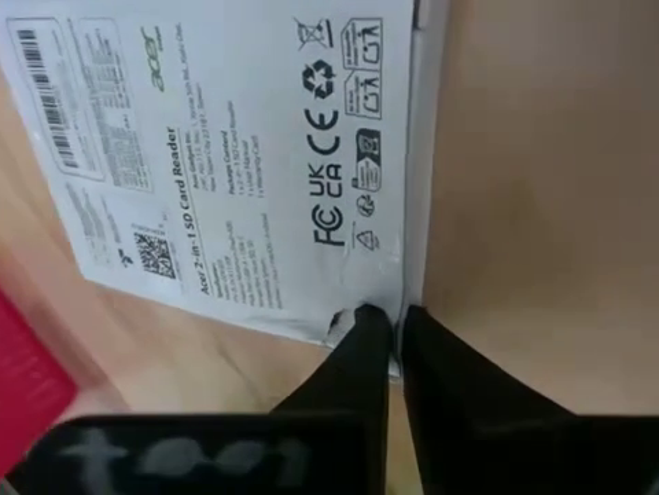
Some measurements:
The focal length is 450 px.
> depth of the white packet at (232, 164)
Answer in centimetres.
11.0
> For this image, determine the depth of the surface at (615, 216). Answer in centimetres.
8.1
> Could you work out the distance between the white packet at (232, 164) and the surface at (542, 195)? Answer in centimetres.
7.1
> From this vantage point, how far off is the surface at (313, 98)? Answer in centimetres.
9.5
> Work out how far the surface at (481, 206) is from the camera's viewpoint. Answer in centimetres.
9.4
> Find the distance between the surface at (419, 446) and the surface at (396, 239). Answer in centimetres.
4.3
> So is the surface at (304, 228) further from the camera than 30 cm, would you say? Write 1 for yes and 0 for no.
0
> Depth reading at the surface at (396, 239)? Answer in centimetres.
9.8
